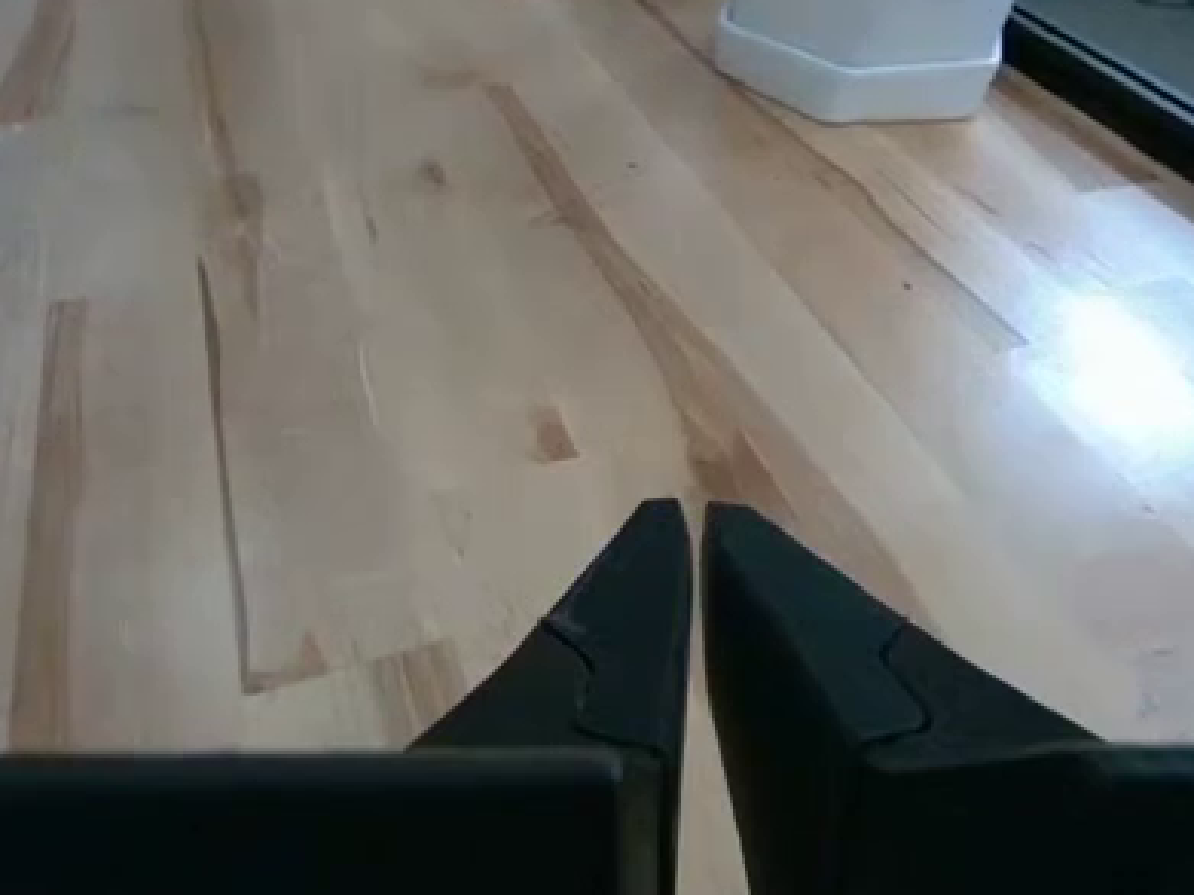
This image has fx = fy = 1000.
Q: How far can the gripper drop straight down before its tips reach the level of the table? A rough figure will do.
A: 9 cm
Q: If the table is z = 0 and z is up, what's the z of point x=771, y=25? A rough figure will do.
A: 3 cm
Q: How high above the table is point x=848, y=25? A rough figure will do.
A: 4 cm
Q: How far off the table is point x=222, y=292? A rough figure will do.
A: 0 cm
